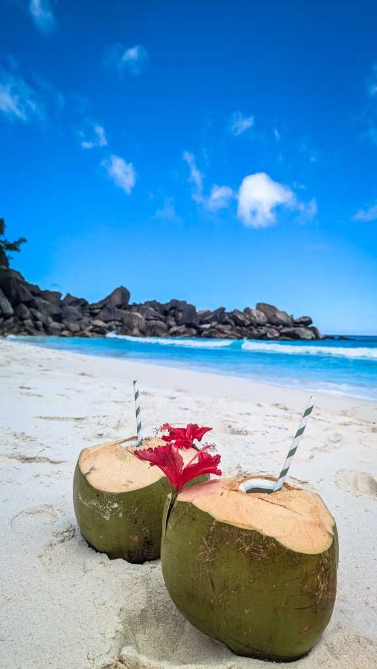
Question: Pick the farther one: the cut coconut top at (267, 511) or the spot at pixel (126, 519).
Answer: the spot at pixel (126, 519)

Question: Pick the farther one: the green and white striped straw at (294, 444) or the coconut with straw at (251, 562).
Answer: the green and white striped straw

Question: Pick the farther one: the spot at pixel (40, 559) or the red hibiscus flower at (177, 464).
Answer: the spot at pixel (40, 559)

Question: Pick the farther one: the spot at pixel (260, 515) or the spot at pixel (92, 521).
Answer: the spot at pixel (92, 521)

Question: Judging from the image, how far is the green and white striped straw at (294, 444) from the spot at pixel (92, 521)?
Answer: 25.2 cm

